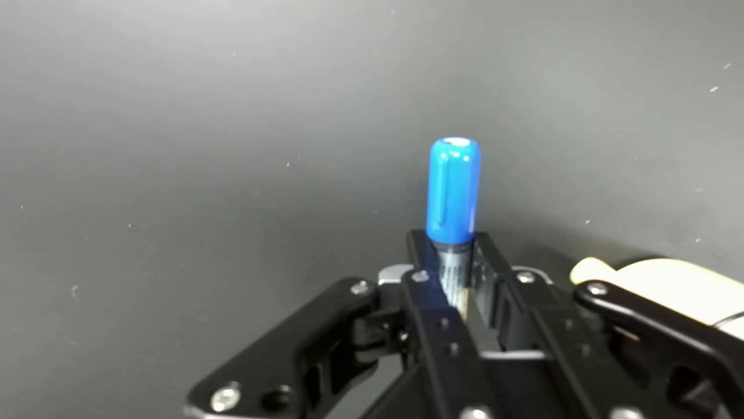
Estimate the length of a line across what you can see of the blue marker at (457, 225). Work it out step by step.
Real span ≈ 1.8 cm
Edge pixels: (426, 223), (474, 227)
Apparent span = √((474 − 426)² + (227 − 223)²) = 48 px
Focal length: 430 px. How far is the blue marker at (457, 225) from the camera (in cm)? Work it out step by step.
Distance = focal length × real span / apparent span = 430 × 1.8 / 48 = 16.1 cm
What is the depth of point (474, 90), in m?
0.244
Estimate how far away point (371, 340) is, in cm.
12.1
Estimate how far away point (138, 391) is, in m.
0.296
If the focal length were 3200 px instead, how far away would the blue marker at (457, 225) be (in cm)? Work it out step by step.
Distance = focal length × real span / apparent span = 3200 × 1.8 / 48 = 120.0 cm
